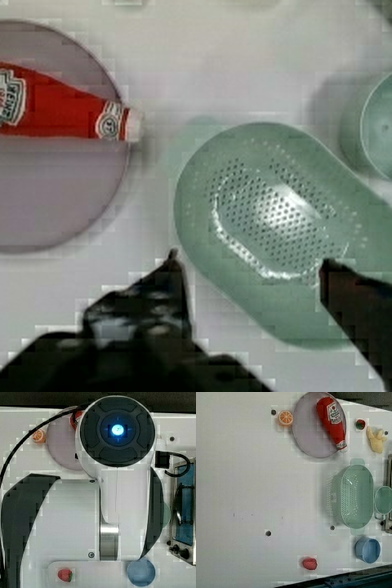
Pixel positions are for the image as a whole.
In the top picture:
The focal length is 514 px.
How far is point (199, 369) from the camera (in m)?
0.09
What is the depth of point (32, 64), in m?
0.57
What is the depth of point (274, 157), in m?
0.54
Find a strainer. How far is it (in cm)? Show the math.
Position in the image: (286, 209)
Edge pixels: (228, 296), (345, 166)
Apparent size = sqrt((345 - 228)^2 + (296 - 166)^2) = 175 px
Actual size ≈ 17.9 cm
Distance = focal length * actual size / apparent size = 514 * 17.9 / 175 = 52.6 cm
